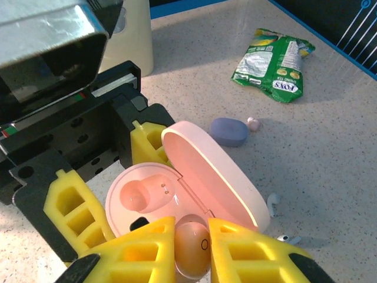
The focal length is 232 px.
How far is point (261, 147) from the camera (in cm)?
37.0
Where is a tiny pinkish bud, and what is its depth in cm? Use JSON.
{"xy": [253, 123], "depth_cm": 38.3}
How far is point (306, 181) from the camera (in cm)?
34.0
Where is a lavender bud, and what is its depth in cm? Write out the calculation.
Position in the image: (229, 131)
Edges: (209, 128), (247, 136)
Size in pixels = √((247 − 209)² + (136 − 128)²) = 39 px
Physical size ≈ 5.8 cm
Depth = focal length × physical size / size in pixels = 232 × 5.8 / 39 = 34.5 cm
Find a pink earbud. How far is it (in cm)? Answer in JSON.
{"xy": [191, 244], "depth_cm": 8.4}
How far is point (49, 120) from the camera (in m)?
0.110
